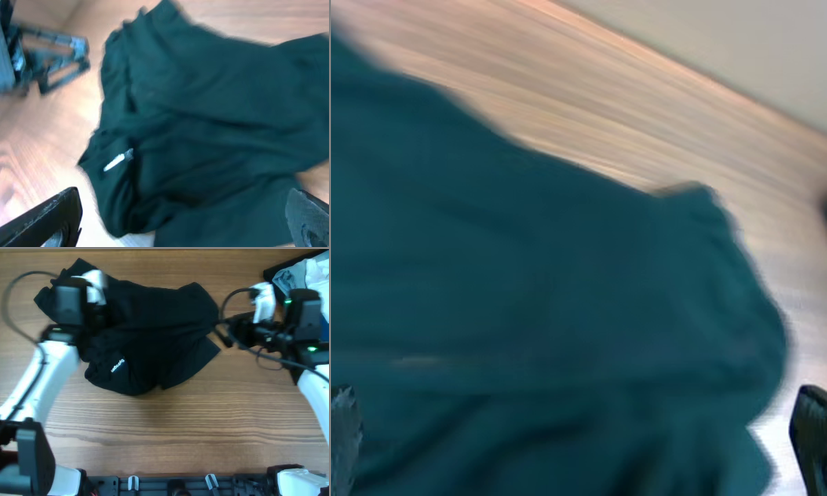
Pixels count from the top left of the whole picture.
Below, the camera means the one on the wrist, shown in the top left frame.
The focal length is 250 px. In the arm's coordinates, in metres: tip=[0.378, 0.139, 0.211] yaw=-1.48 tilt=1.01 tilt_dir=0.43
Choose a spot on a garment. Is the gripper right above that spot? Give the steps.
Garment: at (222, 119)
Where the gripper would land: (284, 229)
Error right in the picture ≈ -0.054 m
Error up in the picture ≈ 0.137 m
Picture right, in the arm's axes = (cos(yaw), sin(yaw)) = (cos(-1.48), sin(-1.48)) = (0.091, -0.996)
Picture up, in the arm's axes = (-sin(yaw), cos(yaw)) = (0.996, 0.091)
Move = error right × picture right + error up × picture up = -0.054 × (0.091, -0.996) + 0.137 × (0.996, 0.091) = (0.132, 0.066) m
Target = tip + move = (0.378, 0.139) + (0.132, 0.066) = (0.510, 0.205) m
Distance to move = √(0.132² + 0.066²) = 0.148 m
Lined up (within 0.02 m)? 0.148 ≥ 0.02, so no
